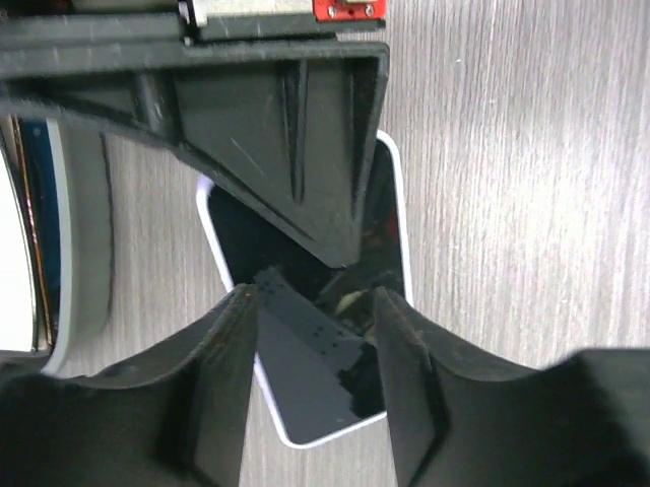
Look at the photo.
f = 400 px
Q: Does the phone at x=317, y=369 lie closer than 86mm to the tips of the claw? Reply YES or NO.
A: YES
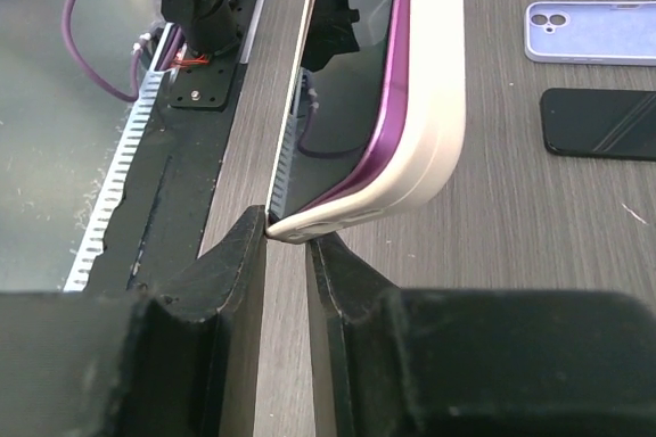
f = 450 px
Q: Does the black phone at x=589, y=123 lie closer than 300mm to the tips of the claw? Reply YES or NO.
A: NO
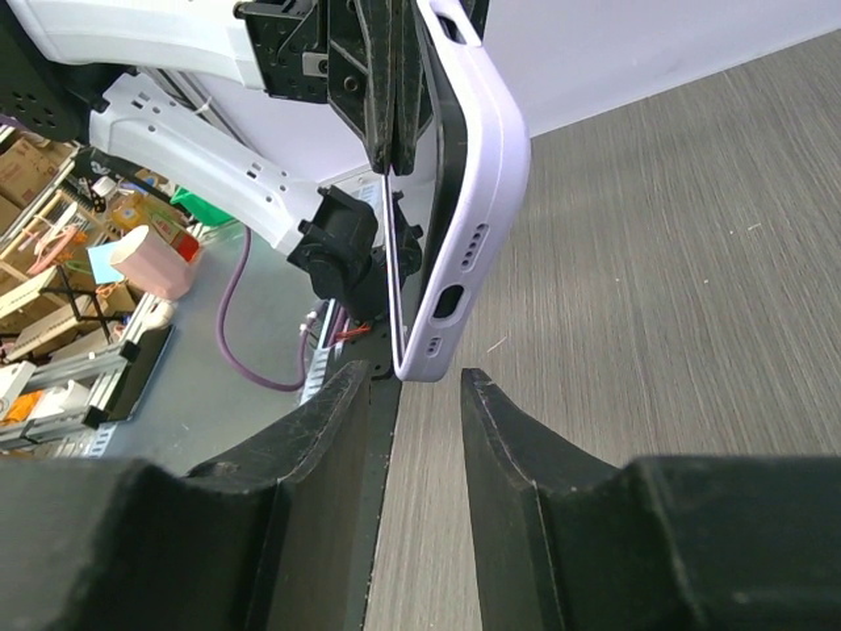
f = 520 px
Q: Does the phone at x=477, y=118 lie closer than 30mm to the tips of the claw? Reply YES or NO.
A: NO
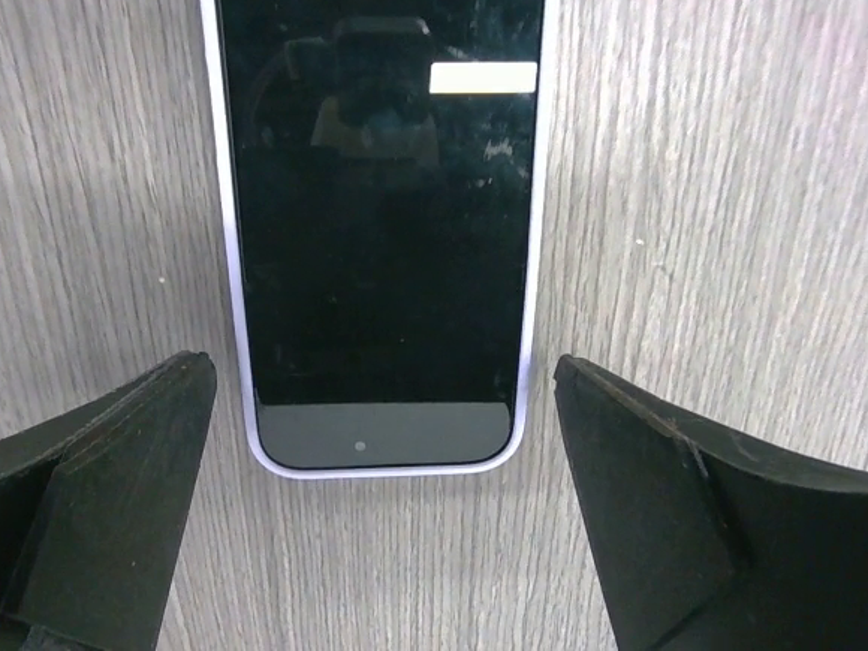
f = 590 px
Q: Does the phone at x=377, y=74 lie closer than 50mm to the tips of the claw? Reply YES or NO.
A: NO
